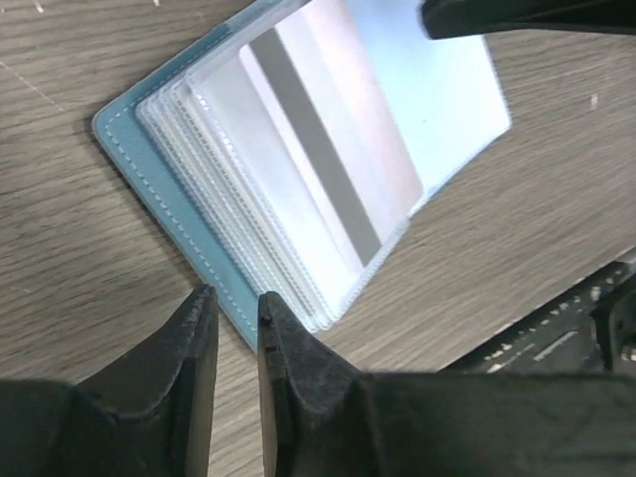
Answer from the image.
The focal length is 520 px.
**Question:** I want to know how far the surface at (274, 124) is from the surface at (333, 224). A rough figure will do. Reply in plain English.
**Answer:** Measured point to point, the surface at (274, 124) and the surface at (333, 224) are 4 cm apart.

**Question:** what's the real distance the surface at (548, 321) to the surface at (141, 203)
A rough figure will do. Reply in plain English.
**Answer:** A straight line from the surface at (548, 321) to the surface at (141, 203) would be 24 cm long.

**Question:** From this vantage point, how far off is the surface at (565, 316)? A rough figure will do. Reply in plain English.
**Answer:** Looking through the camera, the surface at (565, 316) is about 31 cm away.

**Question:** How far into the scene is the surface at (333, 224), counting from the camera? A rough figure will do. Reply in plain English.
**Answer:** The surface at (333, 224) is at a depth of 18 cm.

